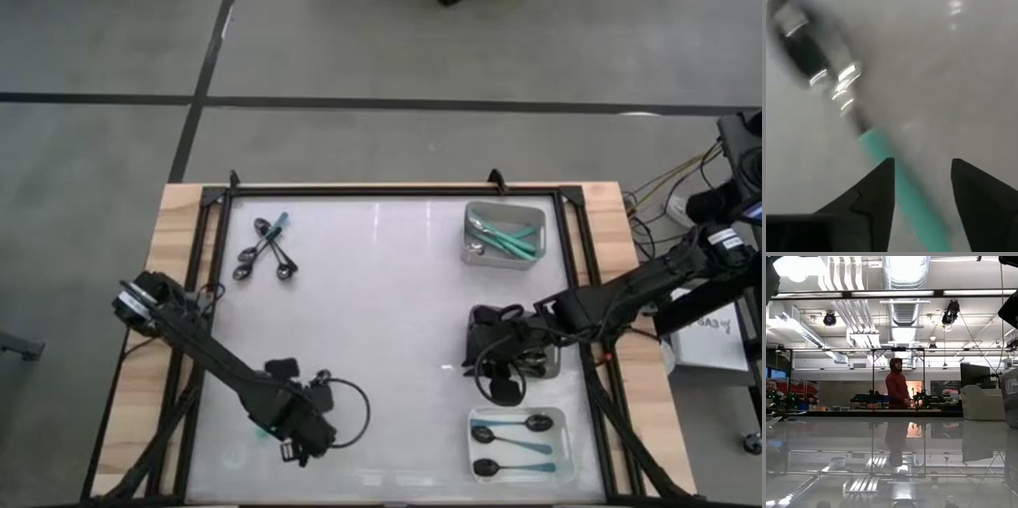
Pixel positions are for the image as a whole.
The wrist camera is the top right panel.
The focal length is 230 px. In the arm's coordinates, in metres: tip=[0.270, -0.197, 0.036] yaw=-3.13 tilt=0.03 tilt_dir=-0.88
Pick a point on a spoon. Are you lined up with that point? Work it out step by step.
Spoon: pixel (861, 126)
Going straight down, the gripper lands at: (920, 136)
Offset right in the image ~ -0.039 m
Offset up in the image ~ 0.007 m
Image right, in the arm's axes = (cos(yaw), sin(yaw)) = (cos(-3.13), sin(-3.13)) = (-1.000, -0.012)
Image up, in the arm's axes = (-sin(yaw), cos(yaw)) = (0.012, -1.000)
Move = offset right * image right + offset up * image up = -0.039 * (-1.000, -0.012) + 0.007 * (0.012, -1.000) = (0.039, -0.007) m
Target = tip + move = (0.270, -0.197) + (0.039, -0.007) = (0.309, -0.204) m
Length of the move = sqrt(0.039**2 + (-0.007)**2) = 0.040 m
Lined up (within 0.02 m)? 0.040 >= 0.02, so no
